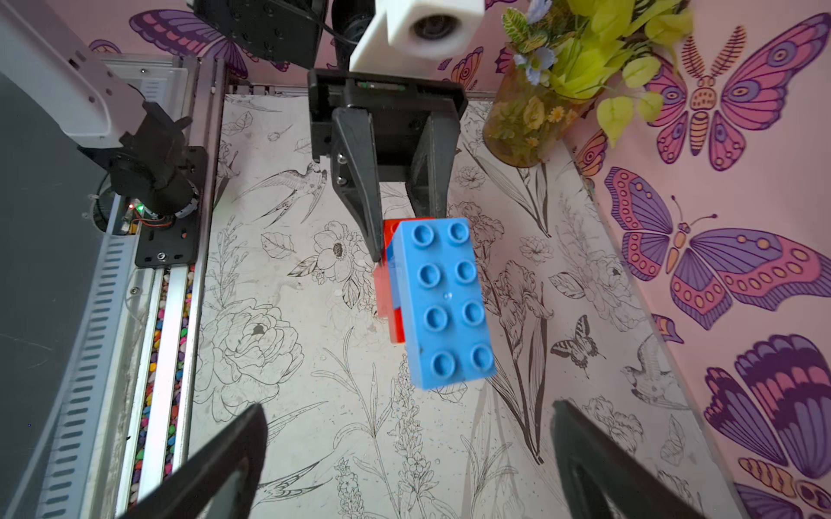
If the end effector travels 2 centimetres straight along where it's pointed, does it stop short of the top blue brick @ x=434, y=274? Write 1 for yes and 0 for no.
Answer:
1
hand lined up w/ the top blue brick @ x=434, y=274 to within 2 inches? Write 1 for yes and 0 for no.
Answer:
1
